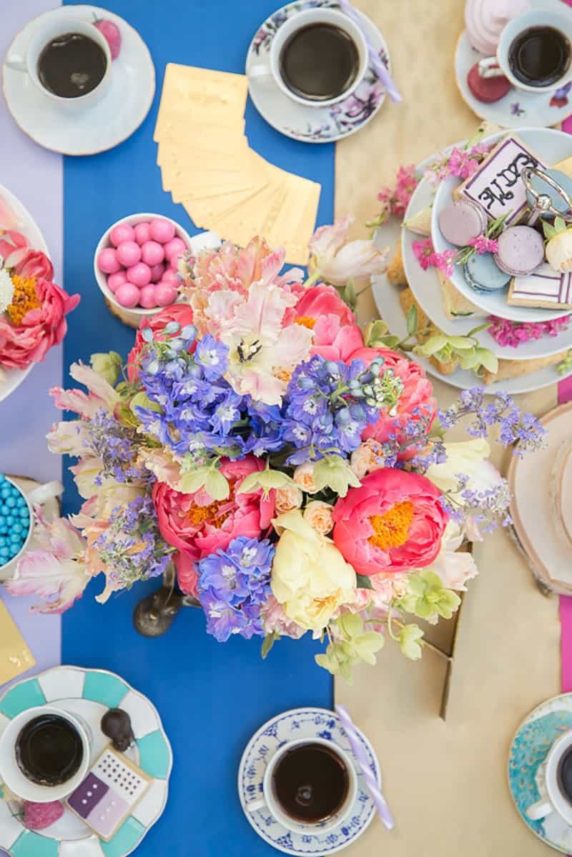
Operator: How about the candy dish at (136, 261), does it exceed 2 in across?
a. Yes
b. No
Robot: a. Yes
Operator: How wide should I open the fingers to get around the white teacup at (299, 25)?
a. 3 in
b. 7 in
Robot: a. 3 in
Operator: gripper aperture needed for the small white bowl of candy at (140, 265)?
a. 4 in
b. 8 in
c. 15 in
Robot: a. 4 in
Operator: The purple lavender sprig at (497, 417) and the white teacup at (299, 25): distance?
a. 9 in
b. 18 in
Robot: b. 18 in
Operator: With the gripper opened to 8 in, will the white ceramic bowl at (102, 277) fit between the fingers?
a. Yes
b. No
Robot: a. Yes
